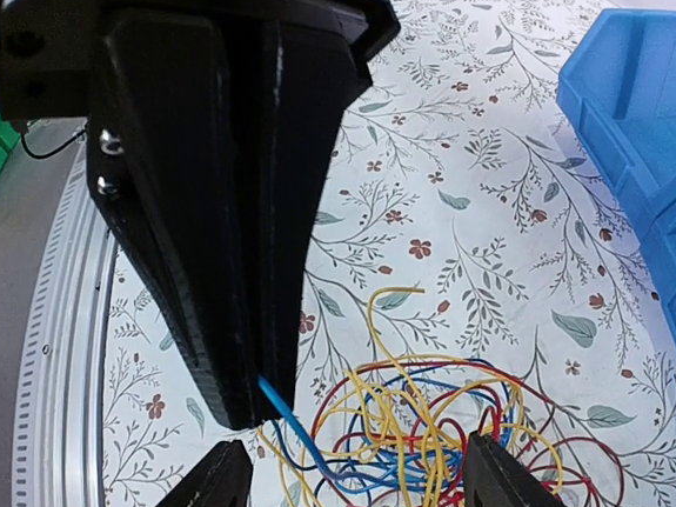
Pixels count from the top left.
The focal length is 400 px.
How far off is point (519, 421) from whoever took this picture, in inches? 7.9 in
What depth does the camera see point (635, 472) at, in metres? 0.162 m
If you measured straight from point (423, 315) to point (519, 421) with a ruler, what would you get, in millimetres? 91 mm
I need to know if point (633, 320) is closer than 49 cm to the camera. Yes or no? Yes
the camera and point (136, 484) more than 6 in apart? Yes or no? Yes
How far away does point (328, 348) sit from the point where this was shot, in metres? 0.257 m
